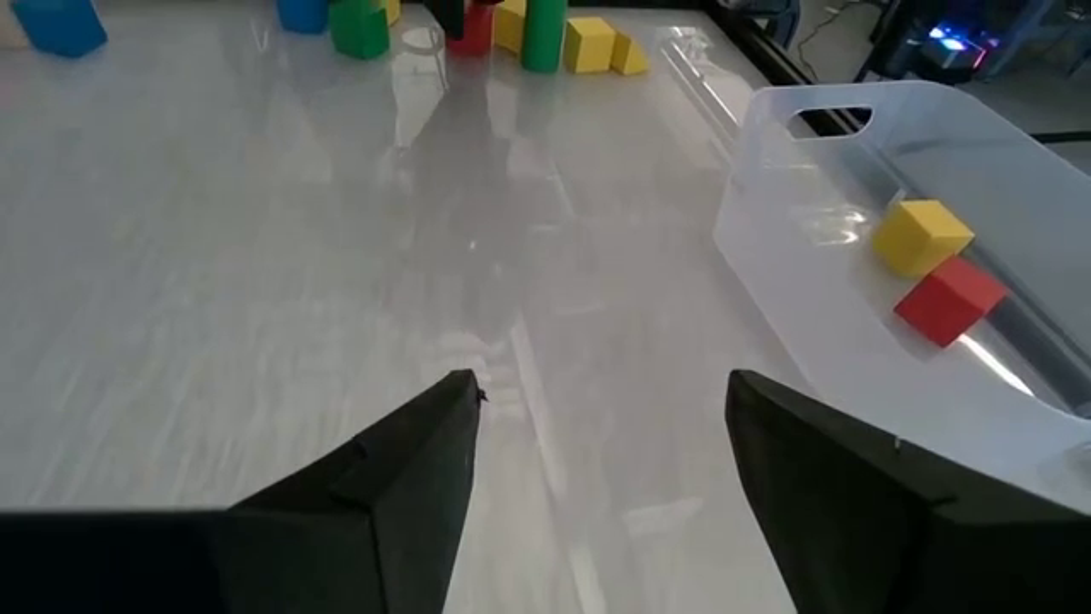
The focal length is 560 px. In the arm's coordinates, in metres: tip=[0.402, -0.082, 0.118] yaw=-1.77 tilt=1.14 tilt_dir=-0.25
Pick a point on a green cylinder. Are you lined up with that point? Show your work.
Green cylinder: pixel (542, 28)
Where the gripper would land if it went straight down: (536, 598)
Error right in the image ≈ -0.006 m
Error up in the image ≈ 0.380 m
Image right, in the arm's axes = (cos(yaw), sin(yaw)) = (cos(-1.77), sin(-1.77)) = (-0.198, -0.980)
Image up, in the arm's axes = (-sin(yaw), cos(yaw)) = (0.980, -0.198)
Move = error right × image right + error up × image up = -0.006 × (-0.198, -0.980) + 0.380 × (0.980, -0.198) = (0.374, -0.069) m
Goal = tip + move = (0.402, -0.082) + (0.374, -0.069) = (0.776, -0.151) m
Distance to move = √(0.374² + (-0.069)²) = 0.380 m
Lined up (within 0.02 m)? 0.380 ≥ 0.02, so no
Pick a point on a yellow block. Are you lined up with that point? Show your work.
Yellow block: pixel (923, 236)
Where the gripper would land if it went straight down: (536, 598)
Error right in the image ≈ 0.208 m
Error up in the image ≈ 0.179 m
Image right, in the arm's axes = (cos(yaw), sin(yaw)) = (cos(-1.77), sin(-1.77)) = (-0.198, -0.980)
Image up, in the arm's axes = (-sin(yaw), cos(yaw)) = (0.980, -0.198)
Move = error right × image right + error up × image up = 0.208 × (-0.198, -0.980) + 0.179 × (0.980, -0.198) = (0.134, -0.239) m
Goal = tip + move = (0.402, -0.082) + (0.134, -0.239) = (0.536, -0.321) m
Distance to move = √(0.134² + (-0.239)²) = 0.274 m
Lined up (within 0.02 m)? 0.274 ≥ 0.02, so no
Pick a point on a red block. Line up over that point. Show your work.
Red block: pixel (957, 295)
Where the gripper would land if it went straight down: (536, 598)
Error right in the image ≈ 0.202 m
Error up in the image ≈ 0.132 m
Image right, in the arm's axes = (cos(yaw), sin(yaw)) = (cos(-1.77), sin(-1.77)) = (-0.198, -0.980)
Image up, in the arm's axes = (-sin(yaw), cos(yaw)) = (0.980, -0.198)
Move = error right × image right + error up × image up = 0.202 × (-0.198, -0.980) + 0.132 × (0.980, -0.198) = (0.089, -0.224) m
Goal = tip + move = (0.402, -0.082) + (0.089, -0.224) = (0.491, -0.306) m
Distance to move = √(0.089² + (-0.224)²) = 0.241 m
Lined up already (within 0.02 m)? 0.241 ≥ 0.02, so no
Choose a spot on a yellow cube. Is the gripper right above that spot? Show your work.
Yellow cube: pixel (626, 60)
Where the gripper would land if it went straight down: (536, 598)
Error right in the image ≈ 0.063 m
Error up in the image ≈ 0.388 m
Image right, in the arm's axes = (cos(yaw), sin(yaw)) = (cos(-1.77), sin(-1.77)) = (-0.198, -0.980)
Image up, in the arm's axes = (-sin(yaw), cos(yaw)) = (0.980, -0.198)
Move = error right × image right + error up × image up = 0.063 × (-0.198, -0.980) + 0.388 × (0.980, -0.198) = (0.368, -0.139) m
Goal = tip + move = (0.402, -0.082) + (0.368, -0.139) = (0.770, -0.221) m
Distance to move = √(0.368² + (-0.139)²) = 0.393 m
Lined up (within 0.02 m)? 0.393 ≥ 0.02, so no
